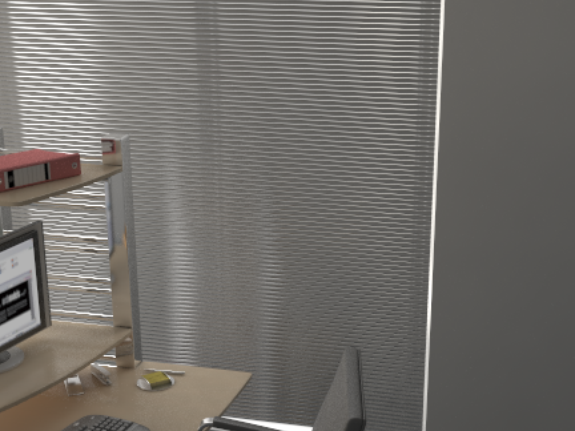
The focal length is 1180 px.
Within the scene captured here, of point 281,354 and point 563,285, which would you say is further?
point 281,354

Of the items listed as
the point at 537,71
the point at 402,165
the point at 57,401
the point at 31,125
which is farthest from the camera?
the point at 31,125

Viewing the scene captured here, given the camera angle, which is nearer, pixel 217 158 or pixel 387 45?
pixel 387 45

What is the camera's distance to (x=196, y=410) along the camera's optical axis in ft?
12.6

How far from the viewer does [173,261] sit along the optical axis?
5059mm

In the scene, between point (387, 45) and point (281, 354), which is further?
point (281, 354)

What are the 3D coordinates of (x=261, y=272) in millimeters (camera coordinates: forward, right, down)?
(4958, -109, 239)

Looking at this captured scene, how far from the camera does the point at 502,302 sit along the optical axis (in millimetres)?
4649

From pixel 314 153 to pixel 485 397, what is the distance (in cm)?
121

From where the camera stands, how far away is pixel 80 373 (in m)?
4.14

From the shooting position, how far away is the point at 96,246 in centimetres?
513

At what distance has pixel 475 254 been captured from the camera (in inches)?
182

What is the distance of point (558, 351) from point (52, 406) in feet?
6.59

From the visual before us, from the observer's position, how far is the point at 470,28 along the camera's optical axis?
173 inches

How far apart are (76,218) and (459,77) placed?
177cm

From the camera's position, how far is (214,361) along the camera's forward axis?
5142 millimetres

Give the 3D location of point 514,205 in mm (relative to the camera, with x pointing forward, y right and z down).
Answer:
(4527, 863, -35)

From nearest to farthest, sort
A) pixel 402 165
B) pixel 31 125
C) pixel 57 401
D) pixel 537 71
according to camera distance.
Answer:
pixel 57 401
pixel 537 71
pixel 402 165
pixel 31 125

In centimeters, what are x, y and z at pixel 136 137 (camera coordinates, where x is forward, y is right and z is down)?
(493, -63, -32)

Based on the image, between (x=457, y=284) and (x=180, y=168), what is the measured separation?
1.23 metres

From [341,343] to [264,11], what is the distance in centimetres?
140

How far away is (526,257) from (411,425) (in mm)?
923

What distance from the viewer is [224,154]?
486 centimetres
